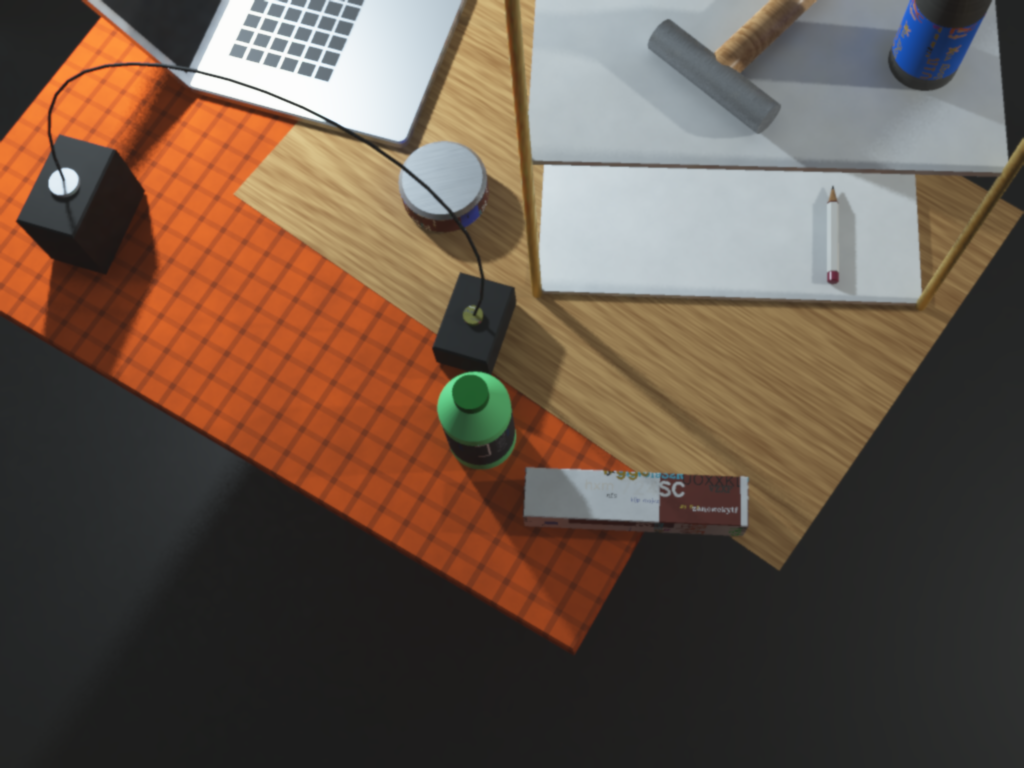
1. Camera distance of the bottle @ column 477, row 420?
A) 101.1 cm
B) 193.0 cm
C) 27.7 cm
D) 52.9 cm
A
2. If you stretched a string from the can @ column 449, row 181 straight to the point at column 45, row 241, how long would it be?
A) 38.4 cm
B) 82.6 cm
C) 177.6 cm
A
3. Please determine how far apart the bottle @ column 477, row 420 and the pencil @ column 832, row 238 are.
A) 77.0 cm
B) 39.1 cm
B
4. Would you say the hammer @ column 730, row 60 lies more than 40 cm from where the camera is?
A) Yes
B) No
A
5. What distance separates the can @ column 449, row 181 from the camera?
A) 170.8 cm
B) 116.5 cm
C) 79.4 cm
B
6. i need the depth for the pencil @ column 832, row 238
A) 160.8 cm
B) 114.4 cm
B
